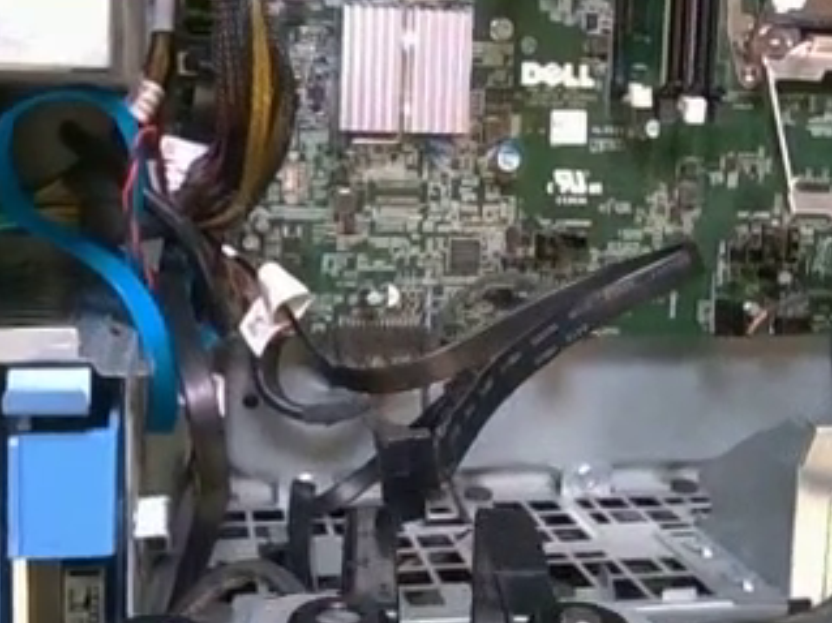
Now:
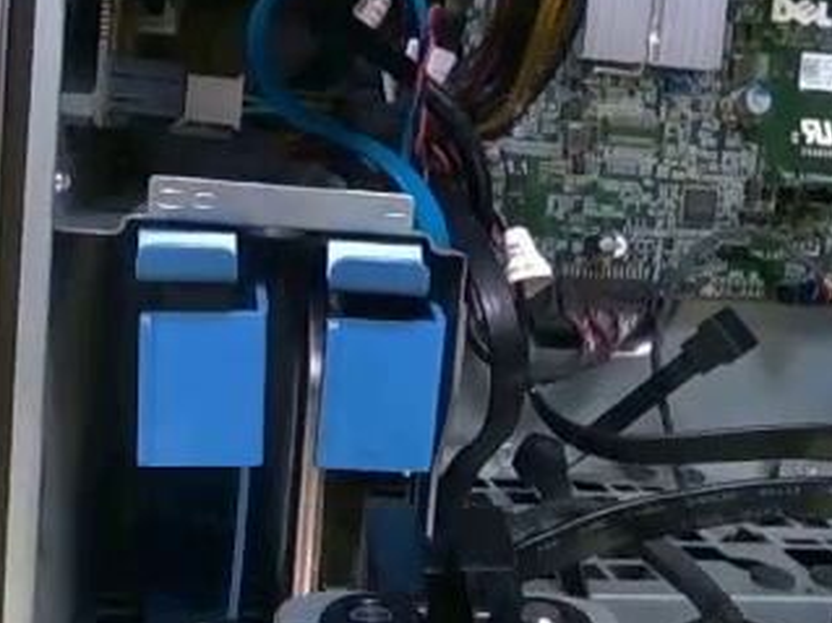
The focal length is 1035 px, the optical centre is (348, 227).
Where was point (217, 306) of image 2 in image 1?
out of view
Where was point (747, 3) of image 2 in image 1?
[498, 69]
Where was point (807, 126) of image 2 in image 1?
[560, 177]
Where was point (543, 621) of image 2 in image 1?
on the gripper
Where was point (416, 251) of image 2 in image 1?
[83, 374]
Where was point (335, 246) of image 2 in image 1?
[13, 374]
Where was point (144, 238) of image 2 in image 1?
out of view
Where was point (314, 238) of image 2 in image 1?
out of view
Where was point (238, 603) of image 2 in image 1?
out of view
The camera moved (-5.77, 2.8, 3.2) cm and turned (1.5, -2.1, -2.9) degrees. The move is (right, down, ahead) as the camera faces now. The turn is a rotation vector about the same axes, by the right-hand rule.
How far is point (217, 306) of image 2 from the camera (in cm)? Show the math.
Same point in image 1: out of view, so can't triangulate
Depth ≈ 17.0 cm
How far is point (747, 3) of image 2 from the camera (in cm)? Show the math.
Same point in image 1: (498, 69)
Lens distortion: small
With the camera's turn undone = (498, 69) rotated by (-1.5, 2.1, 2.9) degrees = (543, 104)
Disparity in x = 543 - 747 = -204 px
Pixels from centre = 543 - 348 = 195 px
Depth = (focal length * move right - pixels from centre * move ahead) / disparity = (1035 * (-5.77) - 195 * 3.2) / (-204) = (-5971.95 - 624) / (-204) = -6595.95 / (-204) = 32.3 cm
